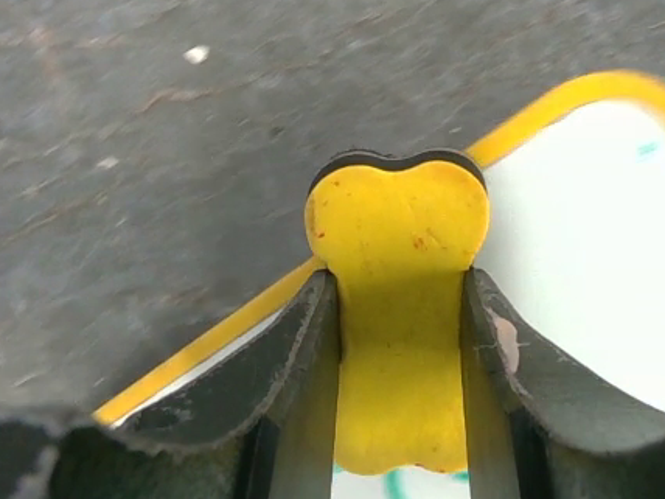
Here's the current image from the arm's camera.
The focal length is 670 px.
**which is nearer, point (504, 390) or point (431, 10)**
point (504, 390)

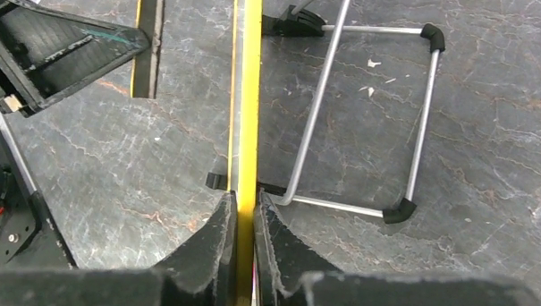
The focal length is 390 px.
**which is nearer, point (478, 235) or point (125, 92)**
point (478, 235)

